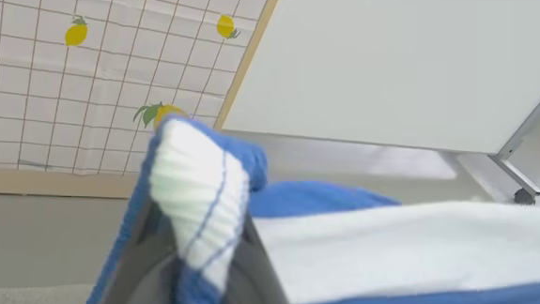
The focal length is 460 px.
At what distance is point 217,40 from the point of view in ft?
2.473

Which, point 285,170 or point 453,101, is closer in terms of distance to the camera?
point 285,170

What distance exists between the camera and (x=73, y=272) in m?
0.737

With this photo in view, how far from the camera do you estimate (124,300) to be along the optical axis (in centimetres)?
6.7

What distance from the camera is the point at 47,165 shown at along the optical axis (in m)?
0.781

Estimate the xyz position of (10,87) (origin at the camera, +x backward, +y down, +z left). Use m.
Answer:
(-0.652, -0.102, 0.402)

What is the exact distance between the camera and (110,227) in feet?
2.771

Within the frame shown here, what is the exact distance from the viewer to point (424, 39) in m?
1.219

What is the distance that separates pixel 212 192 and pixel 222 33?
70.4 centimetres

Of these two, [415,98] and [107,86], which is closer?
[107,86]

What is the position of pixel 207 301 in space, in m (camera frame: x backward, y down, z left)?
(-0.073, 0.024, 0.010)

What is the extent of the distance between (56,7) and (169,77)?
0.220 m

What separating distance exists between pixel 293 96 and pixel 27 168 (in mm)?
655

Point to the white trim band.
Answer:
(450,247)

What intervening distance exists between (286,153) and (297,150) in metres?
0.045

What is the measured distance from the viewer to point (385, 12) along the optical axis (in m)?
1.108

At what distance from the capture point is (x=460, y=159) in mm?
1749

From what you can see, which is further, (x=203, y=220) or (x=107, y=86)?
(x=107, y=86)
